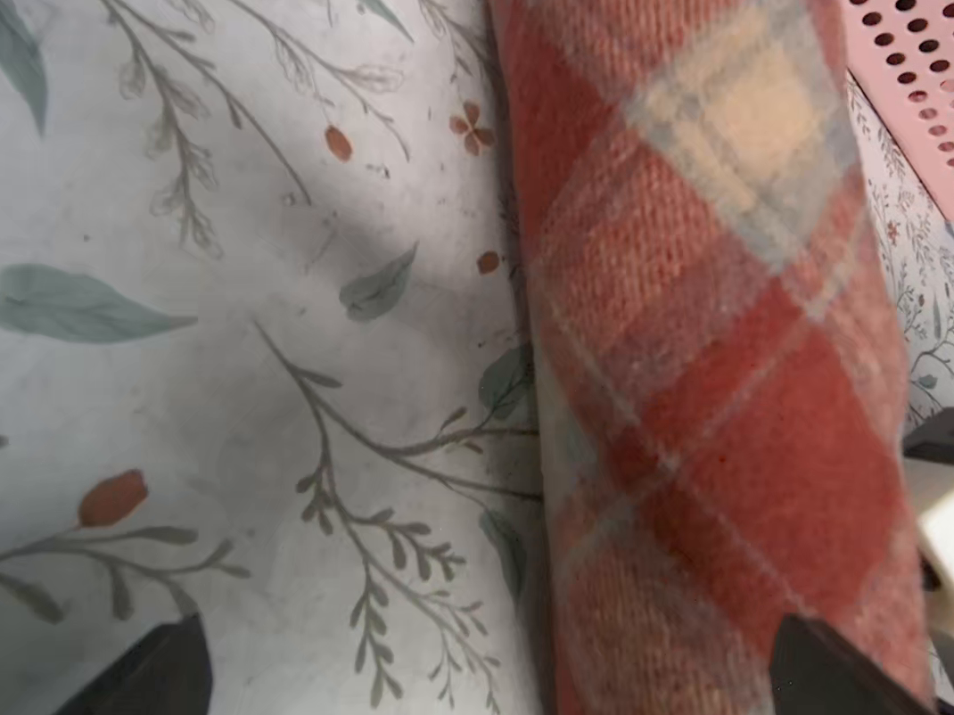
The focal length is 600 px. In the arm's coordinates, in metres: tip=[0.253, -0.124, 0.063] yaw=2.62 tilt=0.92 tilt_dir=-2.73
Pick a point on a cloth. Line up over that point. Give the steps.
Cloth: at (711, 310)
Where the gripper would land: (351, 599)
Offset right in the image ~ 0.044 m
Offset up in the image ~ 0.054 m
Image right, in the arm's axes = (cos(yaw), sin(yaw)) = (cos(2.62), sin(2.62)) = (-0.867, 0.498)
Image up, in the arm's axes = (-sin(yaw), cos(yaw)) = (-0.498, -0.867)
Move = offset right * image right + offset up * image up = 0.044 * (-0.867, 0.498) + 0.054 * (-0.498, -0.867) = (-0.065, -0.025) m
Target = tip + move = (0.253, -0.124) + (-0.065, -0.025) = (0.188, -0.149) m
Length of the move = sqrt((-0.065)**2 + (-0.025)**2) = 0.070 m
Lined up before the move (within 0.02 m)? 0.070 >= 0.02, so no
